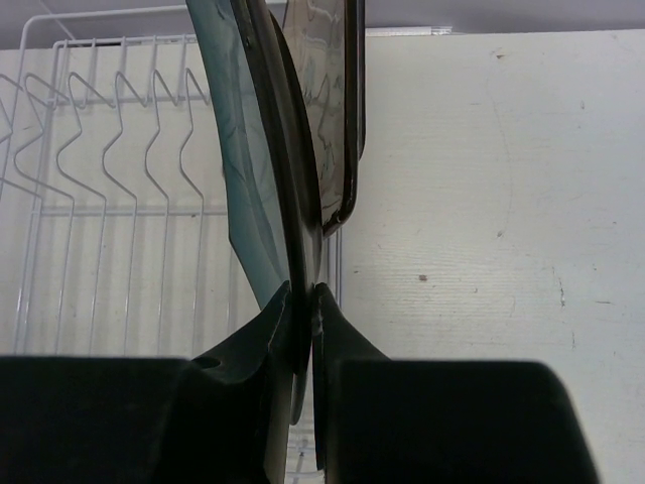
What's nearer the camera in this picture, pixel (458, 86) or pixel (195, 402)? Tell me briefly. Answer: Pixel (195, 402) sits closer.
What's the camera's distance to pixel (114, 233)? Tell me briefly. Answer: It's about 0.359 m away.
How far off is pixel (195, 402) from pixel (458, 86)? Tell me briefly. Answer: roughly 0.364 m
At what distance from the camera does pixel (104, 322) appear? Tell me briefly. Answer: Looks like 0.352 m.
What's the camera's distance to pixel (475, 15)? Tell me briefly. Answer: Maybe 0.342 m.
